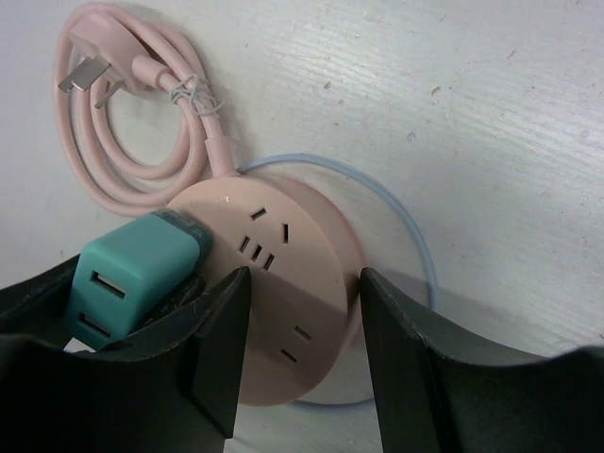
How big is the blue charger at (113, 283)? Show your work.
Actual span ~ 5.5 cm
Edge pixels: (68, 327), (184, 217)
Span in pixels = sqrt((184 - 68)**2 + (327 - 217)**2) = 160 px
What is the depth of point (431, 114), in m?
0.141
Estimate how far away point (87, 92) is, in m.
0.207
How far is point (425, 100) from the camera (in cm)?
14.1
